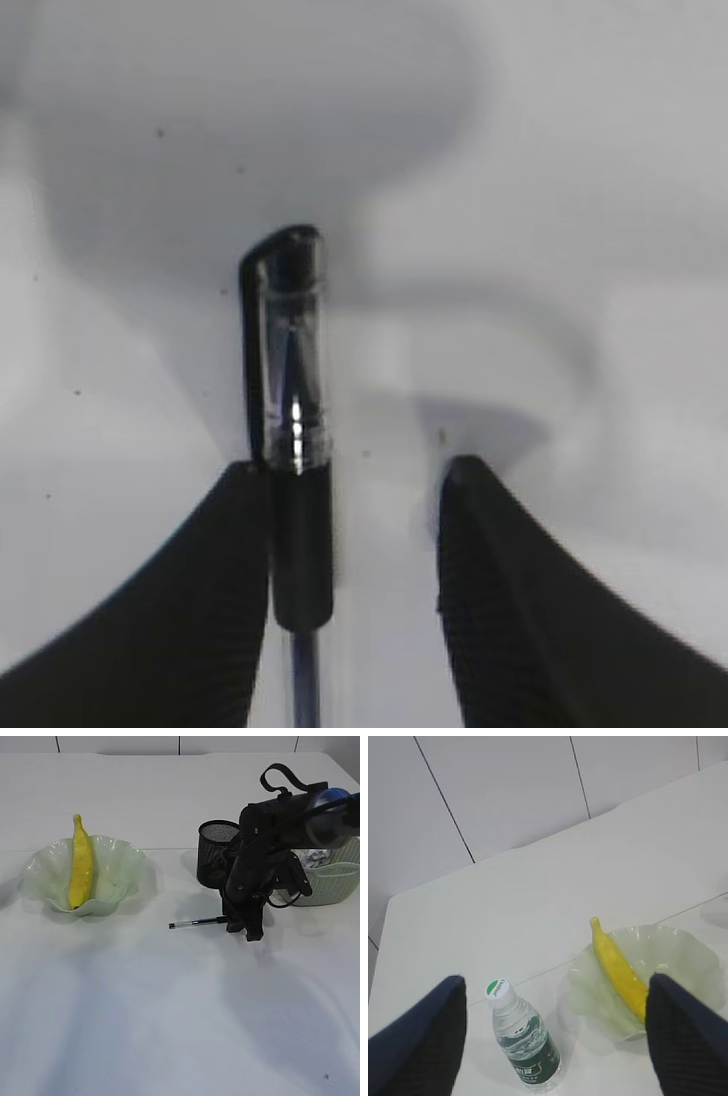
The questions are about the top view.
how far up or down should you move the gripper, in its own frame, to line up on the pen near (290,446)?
1 centimeter up
